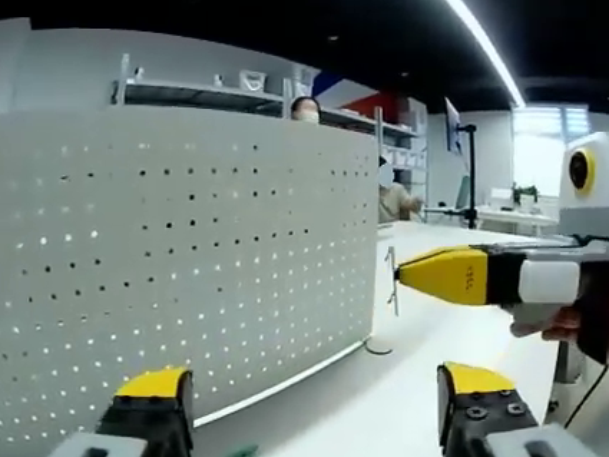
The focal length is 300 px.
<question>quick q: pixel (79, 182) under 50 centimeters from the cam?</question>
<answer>yes</answer>
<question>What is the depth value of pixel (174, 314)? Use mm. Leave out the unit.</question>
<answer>287</answer>
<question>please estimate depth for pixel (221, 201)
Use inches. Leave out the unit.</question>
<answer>12.3</answer>
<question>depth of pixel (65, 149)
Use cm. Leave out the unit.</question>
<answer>19.6</answer>
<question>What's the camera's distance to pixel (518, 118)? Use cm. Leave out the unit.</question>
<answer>445.3</answer>
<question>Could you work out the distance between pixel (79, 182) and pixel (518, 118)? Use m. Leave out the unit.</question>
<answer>6.358</answer>
